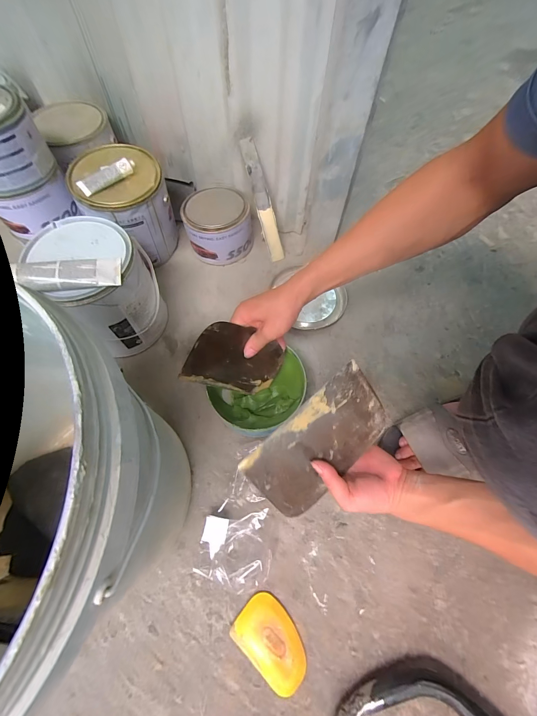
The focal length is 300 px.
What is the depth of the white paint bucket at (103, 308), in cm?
50.5
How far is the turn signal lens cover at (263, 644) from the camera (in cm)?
38.9
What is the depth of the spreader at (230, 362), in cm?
45.6
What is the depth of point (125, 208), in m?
0.51
